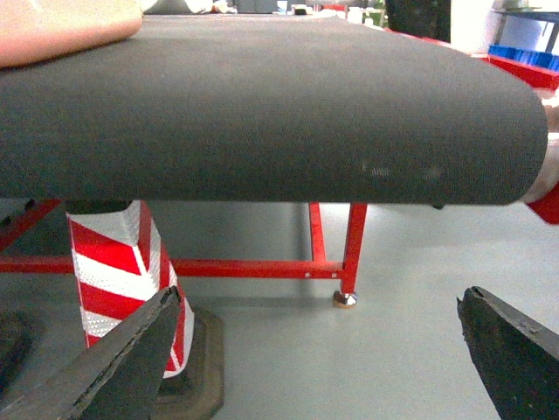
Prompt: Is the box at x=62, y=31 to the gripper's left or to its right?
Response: Left

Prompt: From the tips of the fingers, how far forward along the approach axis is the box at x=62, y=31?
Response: ~0.251 metres

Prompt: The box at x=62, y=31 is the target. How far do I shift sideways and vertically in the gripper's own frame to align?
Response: Left 0.198 metres / up 0.060 metres

